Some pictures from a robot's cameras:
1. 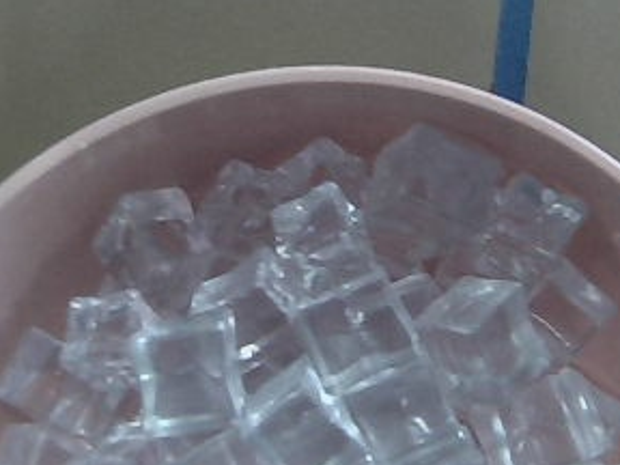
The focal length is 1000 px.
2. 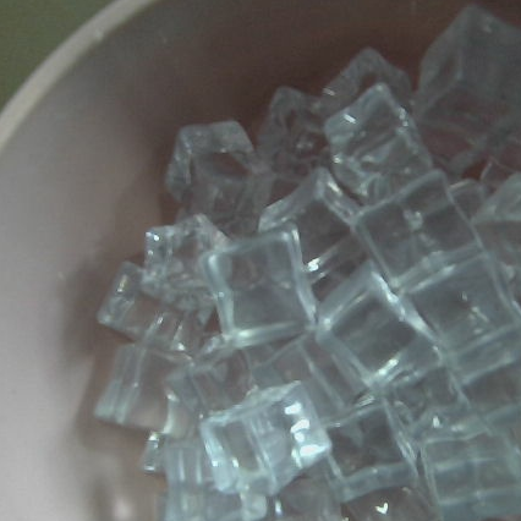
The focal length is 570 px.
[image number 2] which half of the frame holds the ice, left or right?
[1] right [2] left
1
